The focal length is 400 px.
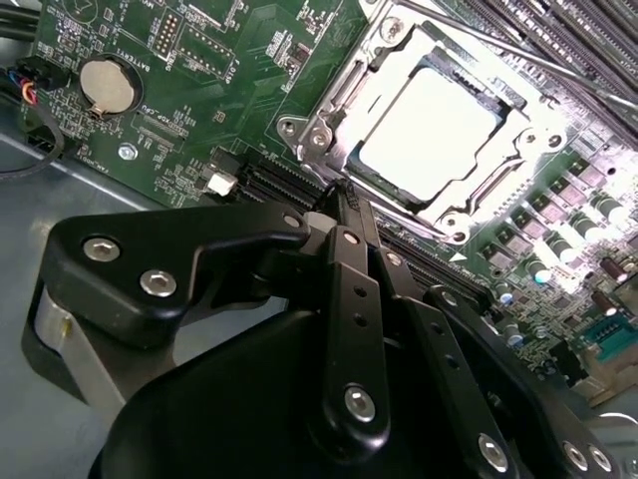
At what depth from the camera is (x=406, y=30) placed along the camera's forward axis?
0.14 m

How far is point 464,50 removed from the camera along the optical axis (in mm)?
142

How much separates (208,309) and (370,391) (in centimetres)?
5.0

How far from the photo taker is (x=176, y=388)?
0.06 m

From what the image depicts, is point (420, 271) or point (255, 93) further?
point (420, 271)

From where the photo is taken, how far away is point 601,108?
154mm

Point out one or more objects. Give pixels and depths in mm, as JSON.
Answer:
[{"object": "cpu", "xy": [429, 131], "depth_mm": 154}, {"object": "metal bracket", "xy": [334, 95], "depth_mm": 150}]

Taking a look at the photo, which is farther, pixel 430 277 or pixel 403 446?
pixel 430 277

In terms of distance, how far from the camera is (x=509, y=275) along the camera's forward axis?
0.660 ft

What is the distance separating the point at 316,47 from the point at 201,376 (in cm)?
12.5

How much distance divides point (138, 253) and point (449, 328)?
0.243 feet

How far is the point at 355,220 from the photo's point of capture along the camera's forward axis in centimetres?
14.2

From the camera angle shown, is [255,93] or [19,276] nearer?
[255,93]

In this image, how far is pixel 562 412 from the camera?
91mm

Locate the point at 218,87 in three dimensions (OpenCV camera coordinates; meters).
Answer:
(-0.039, -0.058, 0.155)

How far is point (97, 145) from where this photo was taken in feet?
0.55

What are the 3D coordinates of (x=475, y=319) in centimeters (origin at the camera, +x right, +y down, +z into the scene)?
(4.7, 2.5, 11.6)

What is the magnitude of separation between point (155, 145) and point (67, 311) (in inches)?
4.37
